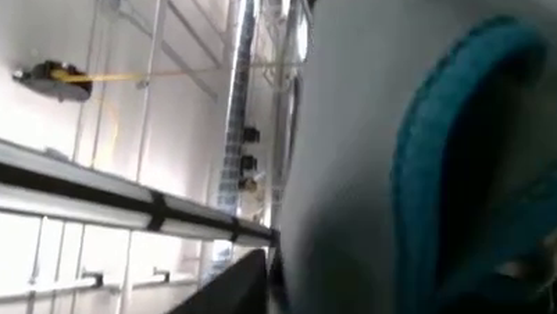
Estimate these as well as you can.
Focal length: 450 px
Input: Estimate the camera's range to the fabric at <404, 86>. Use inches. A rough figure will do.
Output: Around 3 inches
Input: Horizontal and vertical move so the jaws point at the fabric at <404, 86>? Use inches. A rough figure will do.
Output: Right: 0 inches, up: 2 inches
